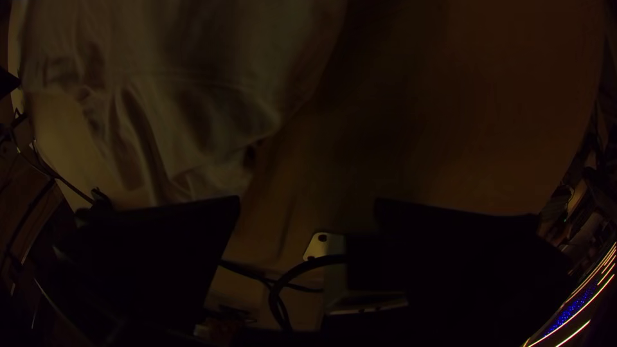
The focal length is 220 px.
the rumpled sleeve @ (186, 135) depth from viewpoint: 4 in.
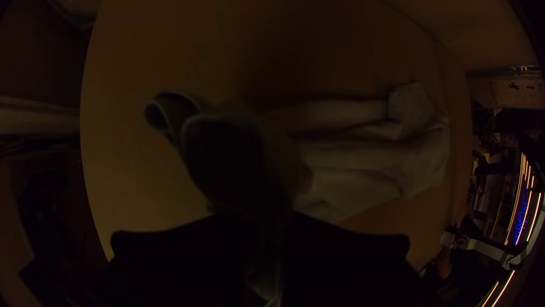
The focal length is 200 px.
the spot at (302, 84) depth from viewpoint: 10 in.
